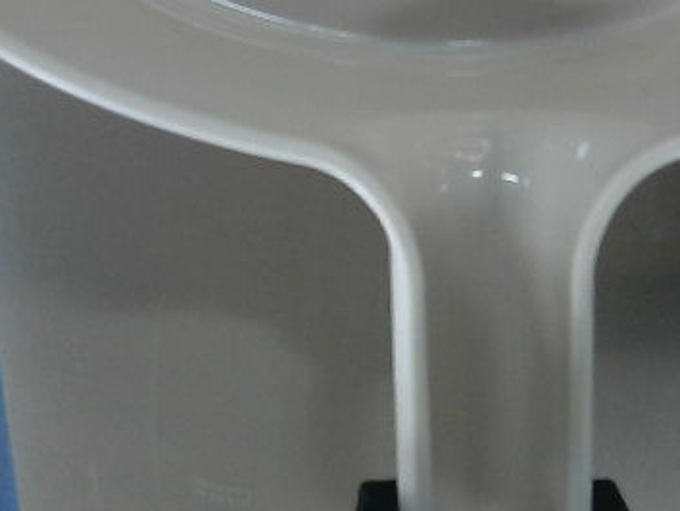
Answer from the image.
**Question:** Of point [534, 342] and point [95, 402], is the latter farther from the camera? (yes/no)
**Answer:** Yes

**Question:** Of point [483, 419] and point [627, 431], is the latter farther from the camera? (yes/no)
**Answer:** Yes

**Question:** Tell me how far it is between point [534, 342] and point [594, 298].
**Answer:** 6.6 cm

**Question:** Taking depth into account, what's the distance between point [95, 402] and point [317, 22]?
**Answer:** 10.3 cm

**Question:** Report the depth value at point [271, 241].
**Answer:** 20.4 cm

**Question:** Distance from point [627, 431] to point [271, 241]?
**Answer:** 9.8 cm

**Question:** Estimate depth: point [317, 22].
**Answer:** 18.1 cm

